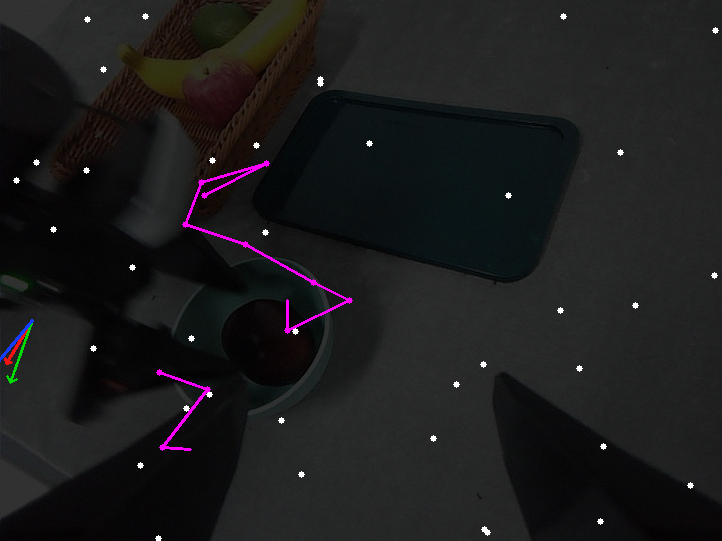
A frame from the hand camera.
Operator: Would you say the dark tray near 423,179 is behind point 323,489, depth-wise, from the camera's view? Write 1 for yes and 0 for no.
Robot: 1
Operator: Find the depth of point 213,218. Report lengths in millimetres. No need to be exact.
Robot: 495
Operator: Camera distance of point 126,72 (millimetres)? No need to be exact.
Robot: 537
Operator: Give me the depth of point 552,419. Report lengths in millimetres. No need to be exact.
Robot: 96
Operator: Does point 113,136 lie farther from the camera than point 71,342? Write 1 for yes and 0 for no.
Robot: 1
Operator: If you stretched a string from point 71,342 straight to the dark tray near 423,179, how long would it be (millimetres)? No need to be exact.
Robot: 349
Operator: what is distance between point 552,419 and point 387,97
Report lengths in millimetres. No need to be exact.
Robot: 458
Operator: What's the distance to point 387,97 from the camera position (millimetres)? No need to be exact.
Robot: 508
